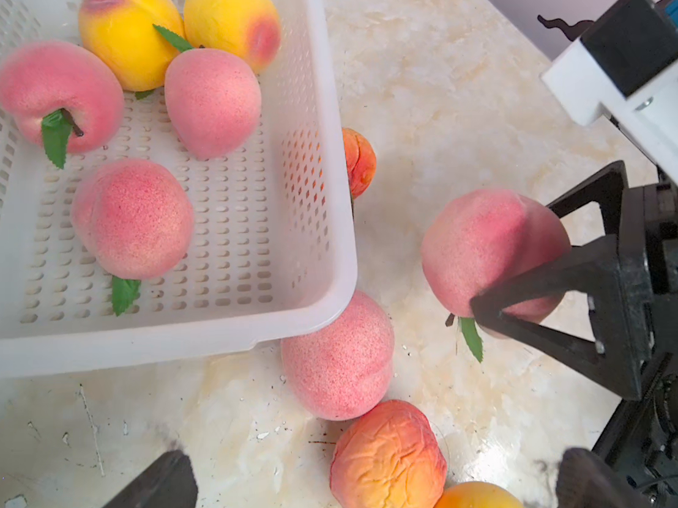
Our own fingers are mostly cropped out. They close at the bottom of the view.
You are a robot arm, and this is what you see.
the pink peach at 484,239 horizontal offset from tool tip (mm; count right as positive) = 60
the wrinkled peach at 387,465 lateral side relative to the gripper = right
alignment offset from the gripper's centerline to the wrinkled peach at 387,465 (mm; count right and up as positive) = (10, -134)
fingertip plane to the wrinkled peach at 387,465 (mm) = 101
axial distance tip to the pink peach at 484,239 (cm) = 13.3
